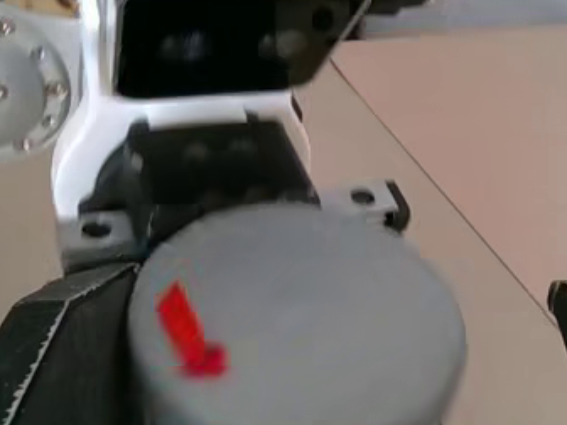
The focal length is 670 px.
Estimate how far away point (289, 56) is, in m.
0.125
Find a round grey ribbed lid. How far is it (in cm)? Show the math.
Pixel: (340, 333)
Endpoints: (132, 347), (462, 329)
Span in pixels = √((462 − 132)² + (347 − 329)²) = 330 px
True span ≈ 4.5 cm
Distance from the camera = focal length × true span ÷ span in pixels = 670 × 4.5 ÷ 330 = 9.1 cm
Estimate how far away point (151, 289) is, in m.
0.095
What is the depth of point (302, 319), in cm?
8.9
